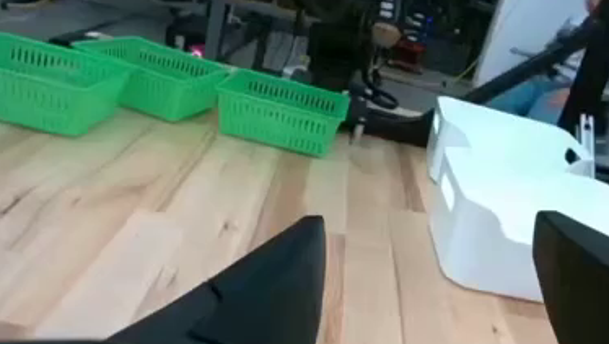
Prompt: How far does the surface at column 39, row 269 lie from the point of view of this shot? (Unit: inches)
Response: Approximately 14.5 in

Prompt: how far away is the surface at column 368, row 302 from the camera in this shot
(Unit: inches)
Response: Approximately 16.0 in

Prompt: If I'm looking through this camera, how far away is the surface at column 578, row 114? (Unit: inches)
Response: Approximately 30.3 in

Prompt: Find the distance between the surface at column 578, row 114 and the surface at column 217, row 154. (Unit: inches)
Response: Approximately 21.8 in

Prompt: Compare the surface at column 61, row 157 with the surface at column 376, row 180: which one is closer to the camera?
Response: The surface at column 61, row 157

